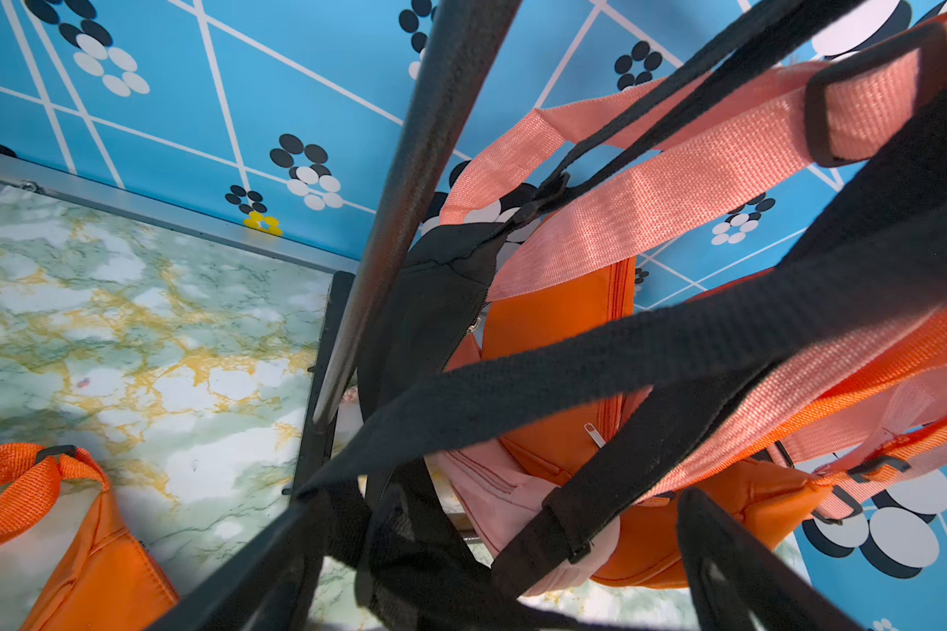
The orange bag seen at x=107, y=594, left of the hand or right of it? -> Pretty sure it's left.
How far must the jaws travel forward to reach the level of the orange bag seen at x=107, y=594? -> Estimated 6.3 centimeters.
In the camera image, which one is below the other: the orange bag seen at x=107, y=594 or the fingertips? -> The orange bag seen at x=107, y=594 appears below the fingertips in the camera image.
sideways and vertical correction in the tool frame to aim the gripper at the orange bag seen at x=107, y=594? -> It's 24.1 centimeters to the left and 16.4 centimeters down.
